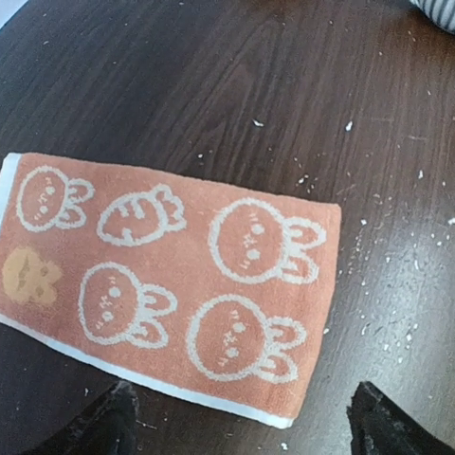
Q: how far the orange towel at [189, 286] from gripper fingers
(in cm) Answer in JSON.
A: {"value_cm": 9.7}
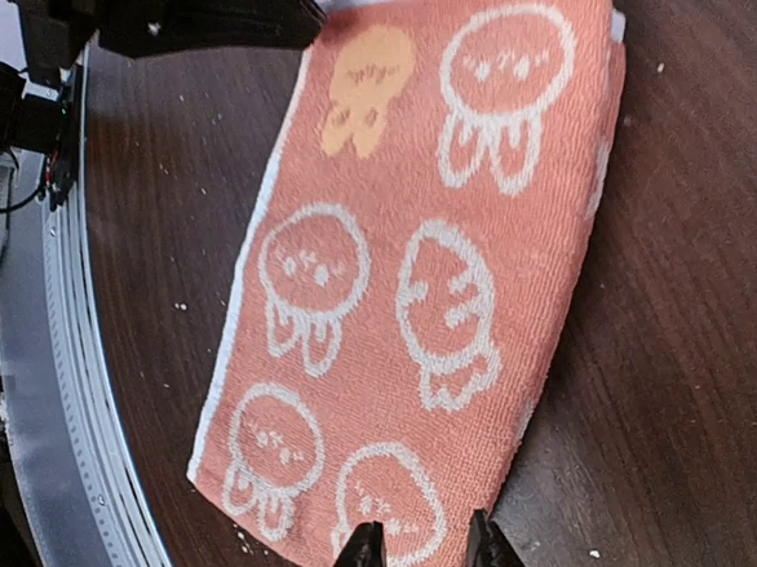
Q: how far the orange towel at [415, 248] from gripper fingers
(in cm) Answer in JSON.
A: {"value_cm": 8.9}
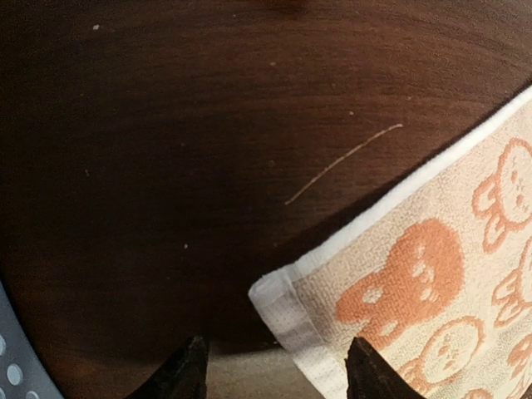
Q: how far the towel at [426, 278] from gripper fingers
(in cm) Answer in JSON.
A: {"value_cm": 7.0}
